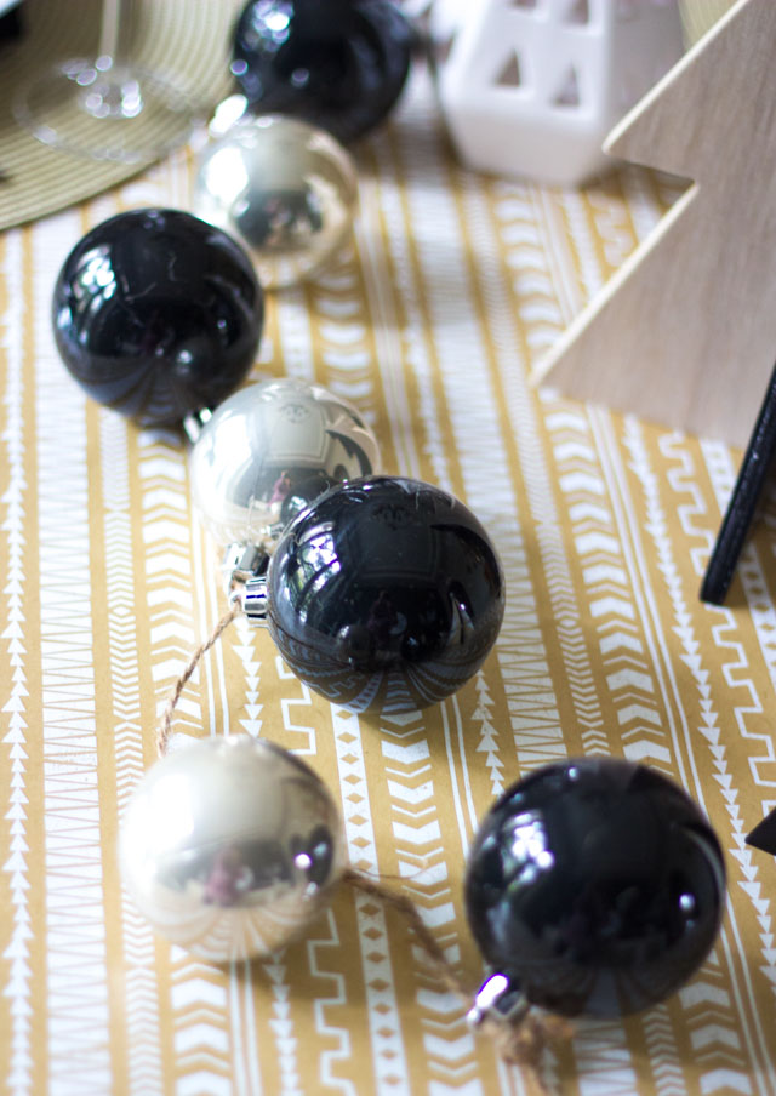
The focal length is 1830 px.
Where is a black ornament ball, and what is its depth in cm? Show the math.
Location: (594, 886)
Opposite edges: (483, 823), (706, 952)
Size in pixels = sqrt((706 - 483)^2 + (952 - 823)^2) = 258 px
Real size: about 6.0 cm
Depth = focal length * real size / size in pixels = 1830 * 6.0 / 258 = 42.6 cm
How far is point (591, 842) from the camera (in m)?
0.422
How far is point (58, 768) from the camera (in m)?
0.500
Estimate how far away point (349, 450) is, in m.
0.534
